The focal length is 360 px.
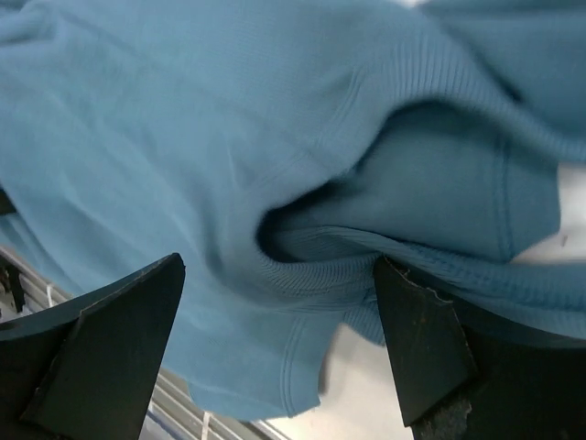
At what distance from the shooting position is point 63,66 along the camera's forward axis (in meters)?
0.185

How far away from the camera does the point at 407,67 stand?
10.9 centimetres

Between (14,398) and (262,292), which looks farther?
(262,292)

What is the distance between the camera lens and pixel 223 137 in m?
0.162

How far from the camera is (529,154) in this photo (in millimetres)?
110

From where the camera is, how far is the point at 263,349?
0.198 m

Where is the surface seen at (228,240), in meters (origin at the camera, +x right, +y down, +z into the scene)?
(-0.031, 0.007, 0.169)

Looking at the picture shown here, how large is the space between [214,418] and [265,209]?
211 millimetres

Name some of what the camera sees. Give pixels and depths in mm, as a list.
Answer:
- rolled hem (366,258): 149 mm

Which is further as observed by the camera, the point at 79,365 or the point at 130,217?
the point at 130,217

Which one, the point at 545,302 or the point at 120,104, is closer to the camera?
the point at 545,302

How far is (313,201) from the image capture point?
152 mm

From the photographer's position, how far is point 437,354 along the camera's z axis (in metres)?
0.087

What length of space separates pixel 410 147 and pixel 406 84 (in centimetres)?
2.5

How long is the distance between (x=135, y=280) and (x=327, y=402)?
0.473 ft

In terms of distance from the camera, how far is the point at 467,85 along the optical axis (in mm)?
102

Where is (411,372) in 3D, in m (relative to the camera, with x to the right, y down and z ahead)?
(0.035, 0.043, 0.105)

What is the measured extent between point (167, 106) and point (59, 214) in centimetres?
12.8
